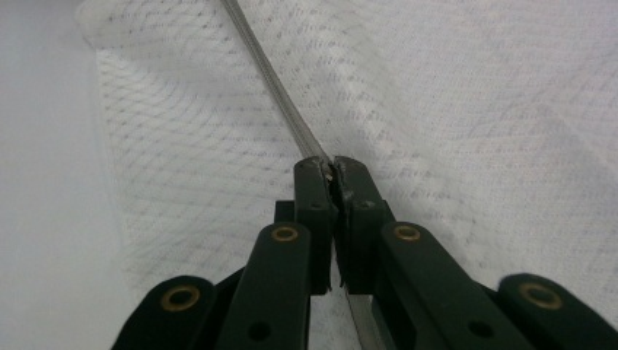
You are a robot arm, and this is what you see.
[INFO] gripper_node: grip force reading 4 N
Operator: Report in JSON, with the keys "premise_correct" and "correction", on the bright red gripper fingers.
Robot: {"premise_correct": false, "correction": "The gripper fingers are black or very dark, not bright red."}
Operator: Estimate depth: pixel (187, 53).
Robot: Approximately 14.7cm
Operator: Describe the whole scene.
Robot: A dark two-fingered gripper reaches in from the bottom of the view, with a thin, grey, rod-like or strip-like object running between its fingertips. Beneath it is a white textured cloth or sheet, and a smooth, pale surface shows along the left side.
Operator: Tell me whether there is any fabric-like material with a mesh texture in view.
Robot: Yes, there is.
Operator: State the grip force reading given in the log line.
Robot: 4 N
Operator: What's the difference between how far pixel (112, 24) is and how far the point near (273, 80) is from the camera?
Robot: Approximately 3.2cm
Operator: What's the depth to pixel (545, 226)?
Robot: Approximately 10.8cm
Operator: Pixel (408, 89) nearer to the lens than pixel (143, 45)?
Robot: Yes
